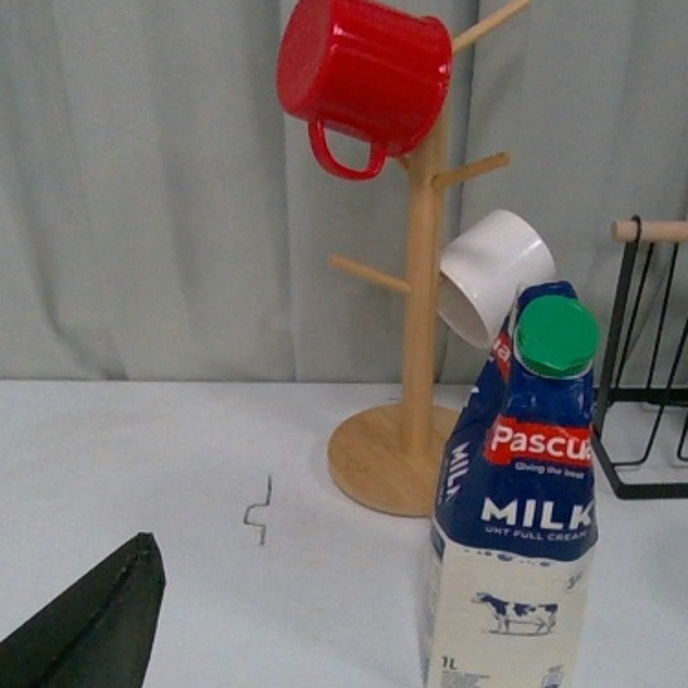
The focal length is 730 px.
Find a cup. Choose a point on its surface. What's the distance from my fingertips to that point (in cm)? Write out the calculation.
Where the fingertips would meet: at (446, 543), depth ≈ 10.2 cm
Cup: at (364, 70), depth ≈ 35.9 cm
Ahead = object depth - fingertip depth = 35.9 - 10.2 = 25.7 cm
Right of the fingertips ≈ -1.8 cm
Down from the fingertips ≈ -17.8 cm
Distance = sqrt(ahead^2 + right^2 + down^2) = sqrt(25.7^2 + (-1.8)^2 + (-17.8)^2) = 31.3 cm
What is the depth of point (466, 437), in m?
0.326
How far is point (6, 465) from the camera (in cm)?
53.4
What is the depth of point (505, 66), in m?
0.467
